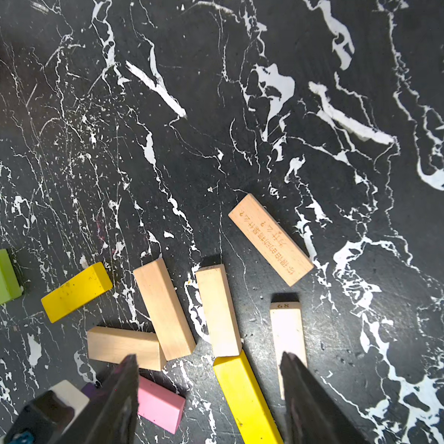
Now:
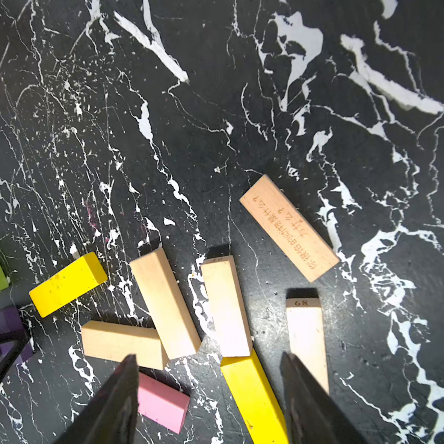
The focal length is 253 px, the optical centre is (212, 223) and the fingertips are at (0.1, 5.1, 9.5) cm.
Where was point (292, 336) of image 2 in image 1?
[276, 336]
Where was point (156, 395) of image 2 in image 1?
[154, 396]
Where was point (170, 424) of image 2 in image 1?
[167, 425]
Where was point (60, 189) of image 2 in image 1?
[73, 206]
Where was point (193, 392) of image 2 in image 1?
[188, 394]
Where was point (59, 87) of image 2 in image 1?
[77, 120]
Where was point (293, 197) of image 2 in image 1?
[274, 213]
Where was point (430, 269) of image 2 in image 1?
[392, 275]
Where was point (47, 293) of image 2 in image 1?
[57, 300]
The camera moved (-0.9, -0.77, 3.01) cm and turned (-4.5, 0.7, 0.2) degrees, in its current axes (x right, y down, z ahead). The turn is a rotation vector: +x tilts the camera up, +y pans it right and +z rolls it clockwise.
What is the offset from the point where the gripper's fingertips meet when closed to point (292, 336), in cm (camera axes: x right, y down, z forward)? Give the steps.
Same point in image 1: (276, 336)
Lens distortion: small
With the camera's turn undone = (276, 336) rotated by (4.5, -0.7, -0.2) degrees = (271, 312)
Disparity in y = 312 − 336 = -24 px
Pixels from centre = 312 − 223 = 89 px
Depth = (focal length × move down − pixels from centre × move ahead) ÷ disparity = (253 × (-0.77) − 89 × 3.01) ÷ (-24) = (-194.81 − 267.89) ÷ (-24) = -462.7 ÷ (-24) = 19.3 cm
Right of the camera ≈ 6.2 cm
Down from the camera ≈ 8.0 cm
Offset = (right, down, depth) − fingertips = (6.2, 8.0, 19.3) − (0.1, 5.1, 9.5) = (6.1, 2.9, 9.8) cm
Between the fingers? no
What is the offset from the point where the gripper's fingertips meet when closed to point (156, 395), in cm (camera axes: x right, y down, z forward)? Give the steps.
Same point in image 1: (154, 396)
Lens distortion: small
With the camera's turn undone = (154, 396) rotated by (4.5, -0.7, -0.2) degrees = (154, 369)
Disparity in y = 369 − 395 = -26 px
Pixels from centre = 369 − 223 = 146 px
Depth = (focal length × move down − pixels from centre × move ahead) ÷ disparity = (253 × (-0.77) − 146 × 3.01) ÷ (-26) = (-194.81 − 439.46) ÷ (-26) = -634.27 ÷ (-26) = 24.4 cm
Right of the camera ≈ -5.4 cm
Down from the camera ≈ 15.5 cm
Offset = (right, down, depth) − fingertips = (-5.4, 15.5, 24.4) − (0.1, 5.1, 9.5) = (-5.5, 10.4, 14.9) cm
Between the fingers? no
